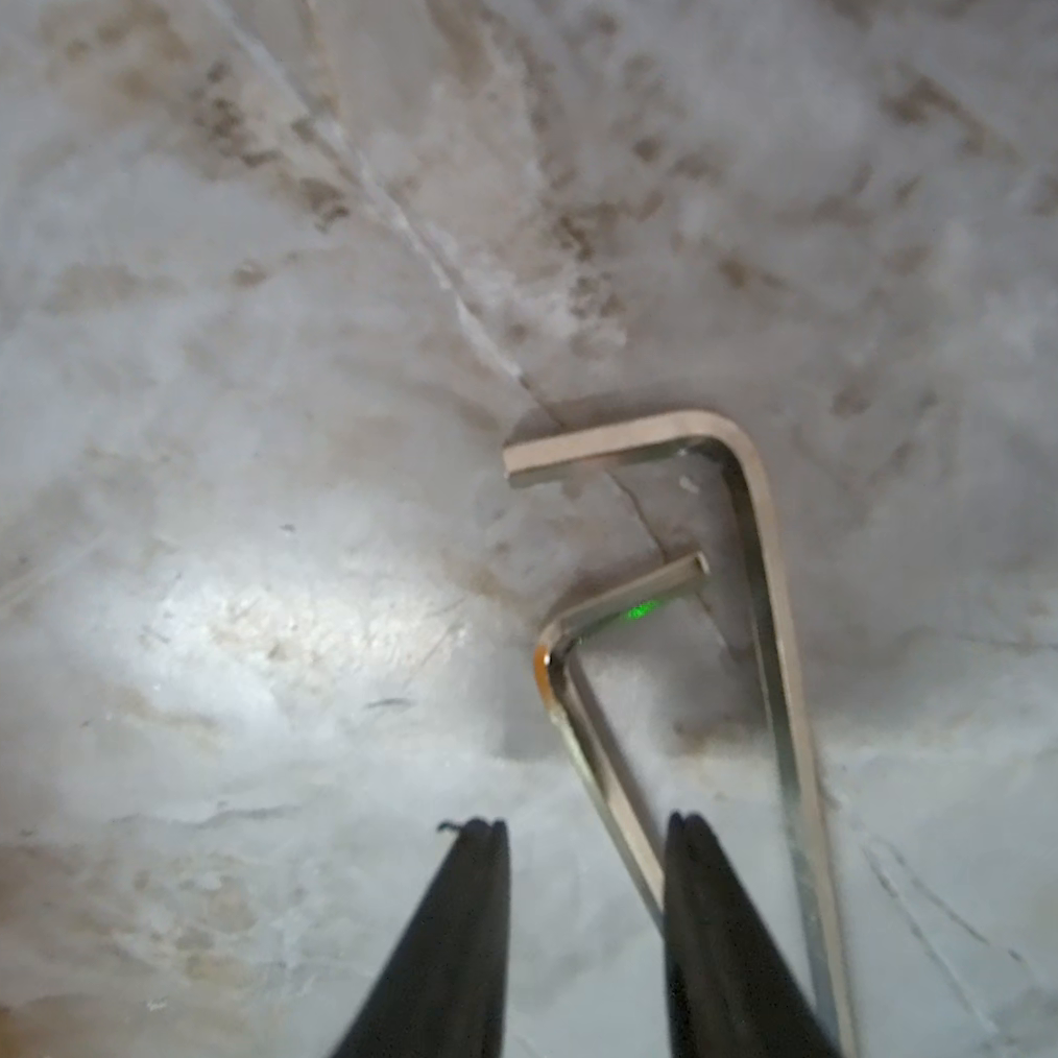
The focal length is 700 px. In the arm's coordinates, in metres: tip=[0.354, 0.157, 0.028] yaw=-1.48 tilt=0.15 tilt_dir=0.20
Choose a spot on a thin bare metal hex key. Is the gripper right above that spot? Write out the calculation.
Thin bare metal hex key: pixel (675, 433)
Spot straight below the gripper: (594, 779)
Error right in the image ≈ 0.010 m
Error up in the image ≈ 0.052 m
Image right, in the arm's axes = (cos(yaw), sin(yaw)) = (cos(-1.48), sin(-1.48)) = (0.091, -0.996)
Image up, in the arm's axes = (-sin(yaw), cos(yaw)) = (0.996, 0.091)
Move = error right · image right + error up · image up = 0.010 · (0.091, -0.996) + 0.052 · (0.996, 0.091) = (0.053, -0.005) m
Target = tip + move = (0.354, 0.157) + (0.053, -0.005) = (0.407, 0.152) m
Length of the move = √(0.053² + (-0.005)²) = 0.053 m
Lined up (within 0.02 m)? 0.053 ≥ 0.02, so no
